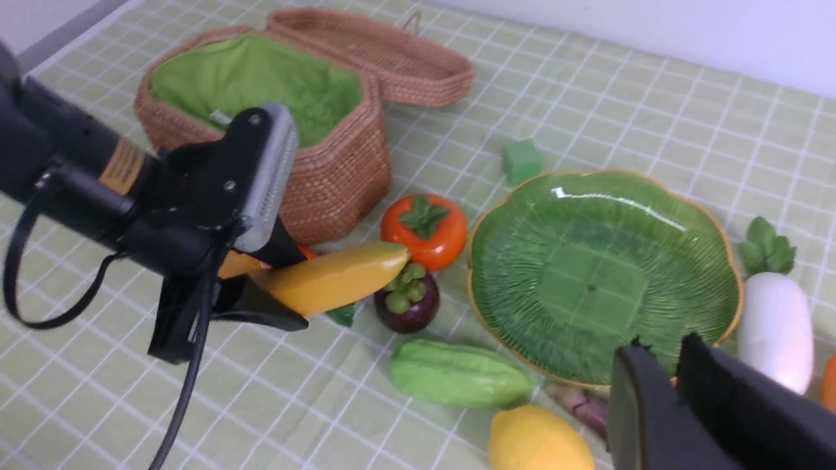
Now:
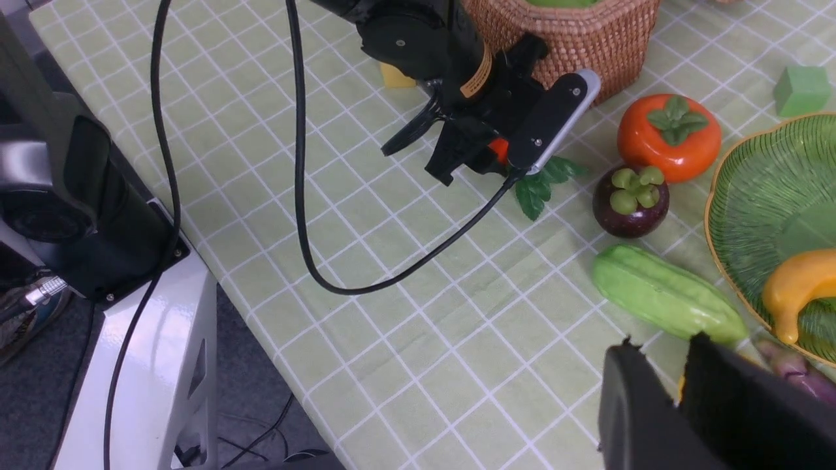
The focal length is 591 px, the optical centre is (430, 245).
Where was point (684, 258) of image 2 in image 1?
[468, 333]
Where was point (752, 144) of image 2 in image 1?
[492, 216]
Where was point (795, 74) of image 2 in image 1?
[512, 149]
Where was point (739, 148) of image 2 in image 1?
[483, 223]
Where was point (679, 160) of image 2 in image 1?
[438, 249]
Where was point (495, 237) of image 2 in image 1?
[295, 373]
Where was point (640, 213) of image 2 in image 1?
[416, 306]
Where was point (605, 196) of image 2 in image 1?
[382, 302]
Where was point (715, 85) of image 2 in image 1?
[456, 174]
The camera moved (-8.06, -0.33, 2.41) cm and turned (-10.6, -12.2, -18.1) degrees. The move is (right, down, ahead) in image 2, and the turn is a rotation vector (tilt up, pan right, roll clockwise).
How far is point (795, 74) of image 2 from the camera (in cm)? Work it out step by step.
In image 1: (512, 149)
Lens distortion: small
Without the rotation = (512, 149) rotated by (10.6, 12.2, 18.1) degrees = (699, 79)
Shift in x = 699 - 795 = -96 px
Pixels from centre = 699 - 430 = 269 px
Depth = (focal length * move right - pixels from centre * move ahead) / shift = (591 * (-8.06) - 269 * 2.41) / (-96) = (-4763.46 - 648.29) / (-96) = -5411.75 / (-96) = 56.4 cm
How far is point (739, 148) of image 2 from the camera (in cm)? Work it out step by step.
In image 1: (483, 223)
Lens distortion: small
Without the rotation = (483, 223) rotated by (10.6, 12.2, 18.1) degrees = (638, 149)
Shift in x = 638 - 739 = -101 px
Pixels from centre = 638 - 430 = 208 px
Depth = (focal length * move right - pixels from centre * move ahead) / shift = (591 * (-8.06) - 208 * 2.41) / (-101) = (-4763.46 - 501.28) / (-101) = -5264.74 / (-101) = 52.1 cm
